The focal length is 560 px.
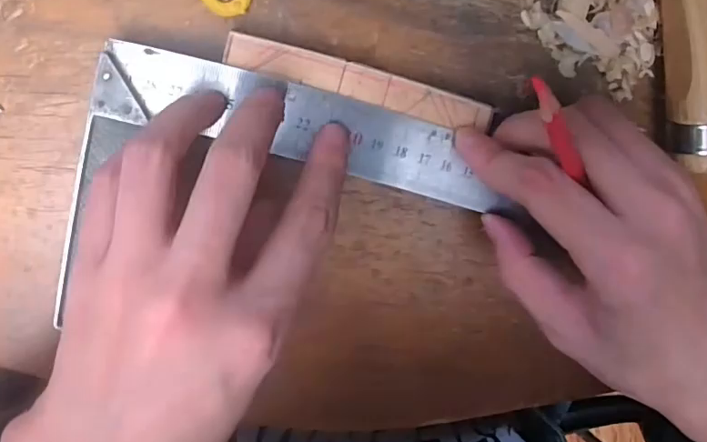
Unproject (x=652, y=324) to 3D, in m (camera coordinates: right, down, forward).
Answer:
(0.104, 0.034, 0.167)

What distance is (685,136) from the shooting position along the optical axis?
0.735 feet

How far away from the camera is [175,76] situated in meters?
0.198

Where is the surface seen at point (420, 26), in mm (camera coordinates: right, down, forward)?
(30, -77, 216)

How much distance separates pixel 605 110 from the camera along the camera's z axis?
0.189 metres

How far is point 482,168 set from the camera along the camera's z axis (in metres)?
0.202

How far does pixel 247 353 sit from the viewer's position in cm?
15.6

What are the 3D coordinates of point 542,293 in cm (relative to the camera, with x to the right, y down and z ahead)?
(7.5, 2.8, 20.8)

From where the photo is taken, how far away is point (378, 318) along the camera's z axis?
0.833 ft

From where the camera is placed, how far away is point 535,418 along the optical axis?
0.371 m

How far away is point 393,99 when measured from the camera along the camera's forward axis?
211 millimetres

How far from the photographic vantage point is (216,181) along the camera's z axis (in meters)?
0.155
